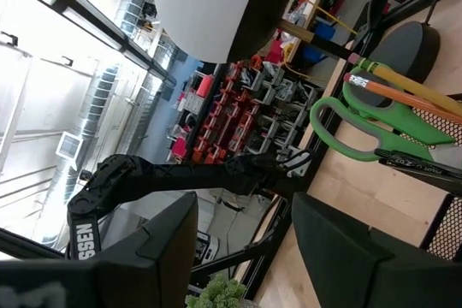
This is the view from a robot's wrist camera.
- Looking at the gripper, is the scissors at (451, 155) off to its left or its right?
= right
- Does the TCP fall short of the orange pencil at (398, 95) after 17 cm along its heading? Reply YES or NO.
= NO.
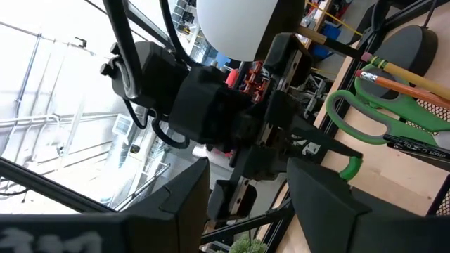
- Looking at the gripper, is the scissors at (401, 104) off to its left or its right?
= right
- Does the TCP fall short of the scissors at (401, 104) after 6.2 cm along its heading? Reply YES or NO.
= YES.
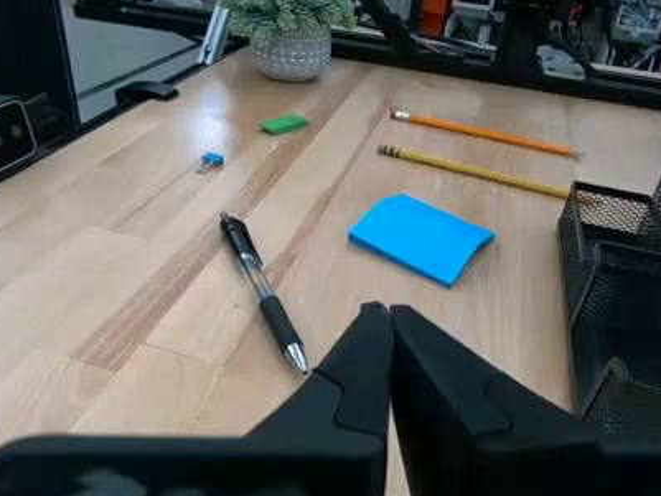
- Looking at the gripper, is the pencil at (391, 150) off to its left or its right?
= right
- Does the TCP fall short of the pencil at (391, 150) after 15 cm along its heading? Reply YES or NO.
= YES.
